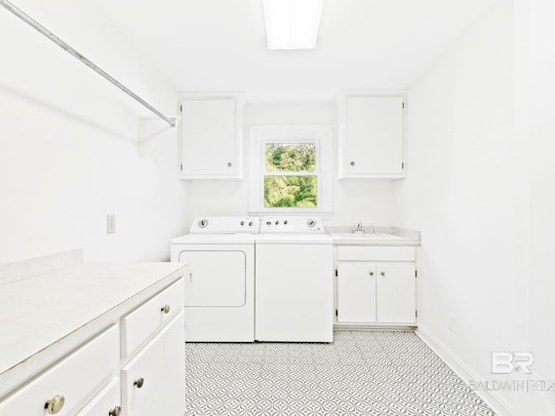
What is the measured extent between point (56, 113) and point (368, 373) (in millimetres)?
2344

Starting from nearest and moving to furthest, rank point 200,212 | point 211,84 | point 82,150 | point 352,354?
1. point 82,150
2. point 352,354
3. point 211,84
4. point 200,212

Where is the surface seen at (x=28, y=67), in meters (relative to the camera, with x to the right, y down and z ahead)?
(-1.01, -0.57, 1.27)

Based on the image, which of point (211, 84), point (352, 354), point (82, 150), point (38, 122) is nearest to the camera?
point (38, 122)

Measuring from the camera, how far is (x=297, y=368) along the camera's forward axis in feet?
7.14

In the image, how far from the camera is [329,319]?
2577mm

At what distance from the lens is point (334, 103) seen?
3.34 m

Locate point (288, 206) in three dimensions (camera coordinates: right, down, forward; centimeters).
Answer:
(12, -2, 343)

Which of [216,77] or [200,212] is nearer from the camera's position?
[216,77]

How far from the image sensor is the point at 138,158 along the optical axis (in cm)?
217

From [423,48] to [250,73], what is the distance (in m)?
1.33

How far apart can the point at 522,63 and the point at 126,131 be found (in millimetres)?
2205

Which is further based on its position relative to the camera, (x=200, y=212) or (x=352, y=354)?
(x=200, y=212)

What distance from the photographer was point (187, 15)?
183 cm

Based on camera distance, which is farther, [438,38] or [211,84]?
[211,84]

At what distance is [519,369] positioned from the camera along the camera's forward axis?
1.57m

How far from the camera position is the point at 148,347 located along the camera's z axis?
1.12 meters

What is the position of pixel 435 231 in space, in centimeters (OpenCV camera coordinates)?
(123, 18, 244)

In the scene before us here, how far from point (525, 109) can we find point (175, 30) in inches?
76.5

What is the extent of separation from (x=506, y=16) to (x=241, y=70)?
69.4 inches

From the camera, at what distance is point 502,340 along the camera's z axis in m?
1.66

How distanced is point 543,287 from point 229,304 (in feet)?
6.85

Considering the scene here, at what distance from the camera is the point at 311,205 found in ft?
11.2
